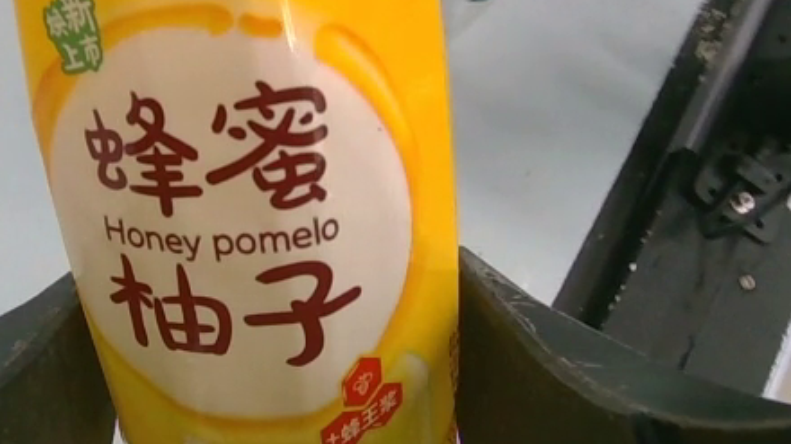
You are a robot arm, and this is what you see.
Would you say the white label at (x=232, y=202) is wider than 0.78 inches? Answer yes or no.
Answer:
Yes
